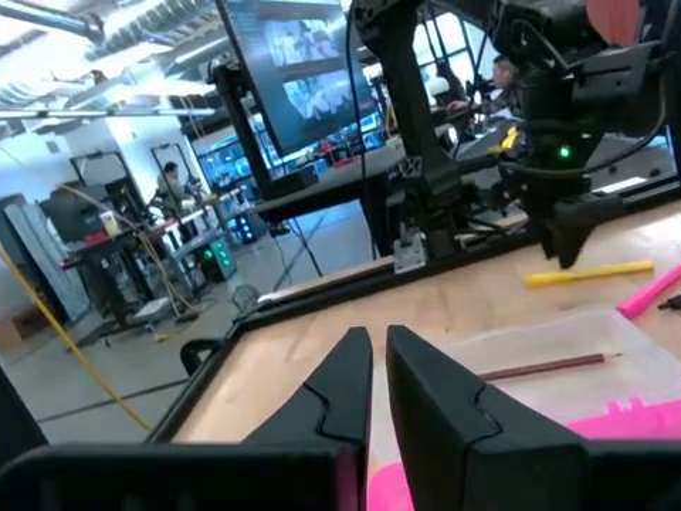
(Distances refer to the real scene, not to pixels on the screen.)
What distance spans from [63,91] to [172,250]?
1.87 m

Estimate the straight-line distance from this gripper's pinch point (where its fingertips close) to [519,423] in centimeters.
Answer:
5.1

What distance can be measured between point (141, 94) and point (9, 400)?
3.47 meters

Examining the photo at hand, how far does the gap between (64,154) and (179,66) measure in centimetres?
143.1

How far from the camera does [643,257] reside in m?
0.53

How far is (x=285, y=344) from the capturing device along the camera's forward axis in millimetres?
662

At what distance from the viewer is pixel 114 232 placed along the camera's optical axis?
12.271ft

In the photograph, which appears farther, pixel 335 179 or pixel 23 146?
pixel 23 146

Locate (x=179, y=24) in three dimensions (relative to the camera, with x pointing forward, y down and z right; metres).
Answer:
(4.279, -2.167, -1.517)

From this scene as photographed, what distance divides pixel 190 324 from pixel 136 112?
2.42 m

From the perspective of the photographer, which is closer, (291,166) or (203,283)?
(291,166)

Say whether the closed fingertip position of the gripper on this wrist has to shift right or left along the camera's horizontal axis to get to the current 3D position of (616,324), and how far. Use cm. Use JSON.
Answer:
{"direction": "right", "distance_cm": 24.4}

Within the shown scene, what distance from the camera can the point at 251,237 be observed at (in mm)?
4693

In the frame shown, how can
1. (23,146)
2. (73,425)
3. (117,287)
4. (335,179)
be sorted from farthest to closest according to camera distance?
(23,146)
(117,287)
(73,425)
(335,179)

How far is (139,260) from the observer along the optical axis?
3881 mm

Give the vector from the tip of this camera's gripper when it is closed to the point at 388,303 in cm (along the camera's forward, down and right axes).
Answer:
(56.1, 4.9, 6.1)

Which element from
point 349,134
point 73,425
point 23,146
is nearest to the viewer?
point 349,134

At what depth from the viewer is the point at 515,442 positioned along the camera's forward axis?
57 millimetres

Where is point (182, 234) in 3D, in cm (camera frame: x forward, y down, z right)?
(419.8, -18.8, -145.9)

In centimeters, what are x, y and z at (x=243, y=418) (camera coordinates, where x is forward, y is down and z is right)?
(51.1, 18.3, -11.0)

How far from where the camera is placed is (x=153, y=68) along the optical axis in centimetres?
451.1

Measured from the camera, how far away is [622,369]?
368mm

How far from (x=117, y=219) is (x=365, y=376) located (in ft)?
13.63

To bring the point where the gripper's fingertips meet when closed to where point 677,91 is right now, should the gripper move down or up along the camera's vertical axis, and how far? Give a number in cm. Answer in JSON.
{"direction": "up", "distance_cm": 23.4}

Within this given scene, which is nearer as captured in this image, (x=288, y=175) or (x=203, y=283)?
(x=288, y=175)

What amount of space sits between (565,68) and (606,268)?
0.771 feet

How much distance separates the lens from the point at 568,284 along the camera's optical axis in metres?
0.53
